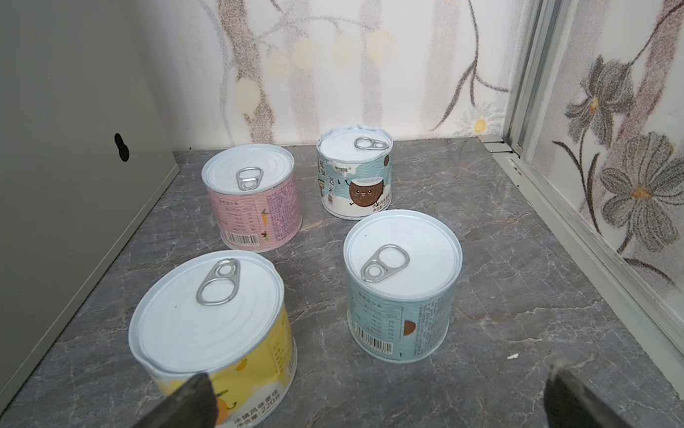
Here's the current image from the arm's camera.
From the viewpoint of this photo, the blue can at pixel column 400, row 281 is 19.4 centimetres away.
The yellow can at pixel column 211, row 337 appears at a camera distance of 17.7 centimetres.
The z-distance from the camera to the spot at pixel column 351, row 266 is 20.5 centimetres.
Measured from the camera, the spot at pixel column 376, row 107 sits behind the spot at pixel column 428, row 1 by 7.2 centimetres.
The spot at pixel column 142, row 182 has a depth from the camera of 35.2 centimetres.
